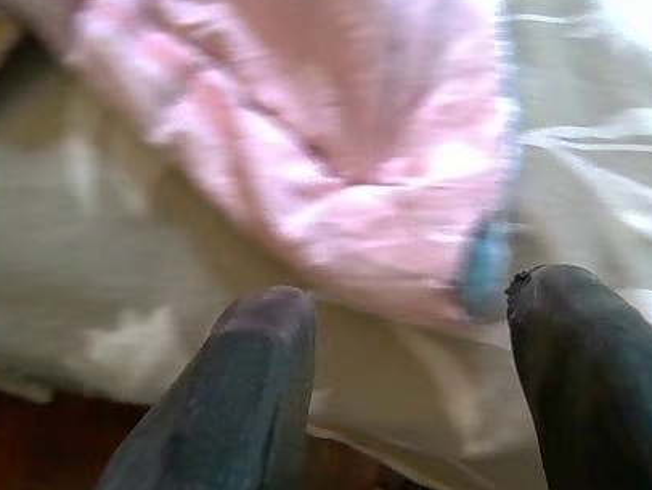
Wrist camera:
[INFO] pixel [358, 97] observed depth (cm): 22
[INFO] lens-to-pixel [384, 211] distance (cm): 21
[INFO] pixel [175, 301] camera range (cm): 25
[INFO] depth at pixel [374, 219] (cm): 21
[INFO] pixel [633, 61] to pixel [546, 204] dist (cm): 7
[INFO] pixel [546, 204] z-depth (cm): 23
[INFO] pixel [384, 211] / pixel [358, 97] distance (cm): 4
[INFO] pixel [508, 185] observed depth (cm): 22
